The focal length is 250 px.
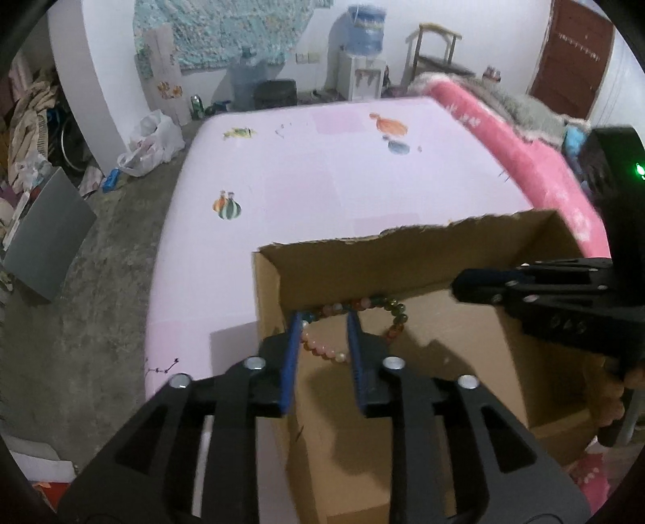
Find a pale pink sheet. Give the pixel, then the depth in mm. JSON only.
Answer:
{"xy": [322, 169], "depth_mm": 352}

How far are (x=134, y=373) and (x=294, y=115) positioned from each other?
2.970 ft

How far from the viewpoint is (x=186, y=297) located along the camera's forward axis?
0.775 ft

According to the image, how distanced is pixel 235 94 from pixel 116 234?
3.950 ft

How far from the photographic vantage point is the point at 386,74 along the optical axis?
1.481m

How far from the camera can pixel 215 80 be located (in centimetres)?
130.5

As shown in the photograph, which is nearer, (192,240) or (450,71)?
(192,240)

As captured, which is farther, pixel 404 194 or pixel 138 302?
pixel 138 302

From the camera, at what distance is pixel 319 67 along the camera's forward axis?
145.7cm

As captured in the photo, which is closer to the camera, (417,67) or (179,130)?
(179,130)

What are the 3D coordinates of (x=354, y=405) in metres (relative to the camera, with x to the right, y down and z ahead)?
(0.027, 0.130, 0.188)

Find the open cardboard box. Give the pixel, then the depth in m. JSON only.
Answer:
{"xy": [403, 262], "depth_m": 0.190}

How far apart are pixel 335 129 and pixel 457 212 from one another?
0.263m

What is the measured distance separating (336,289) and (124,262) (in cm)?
104.0

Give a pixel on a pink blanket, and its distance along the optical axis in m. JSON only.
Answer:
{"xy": [521, 144], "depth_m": 0.387}

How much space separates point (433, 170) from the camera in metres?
0.362

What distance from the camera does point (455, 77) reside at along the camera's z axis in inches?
21.77

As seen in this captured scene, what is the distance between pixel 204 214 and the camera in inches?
11.74

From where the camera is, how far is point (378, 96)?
5.035 feet

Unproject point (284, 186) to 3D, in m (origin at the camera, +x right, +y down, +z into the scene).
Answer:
(-0.055, -0.096, 0.329)
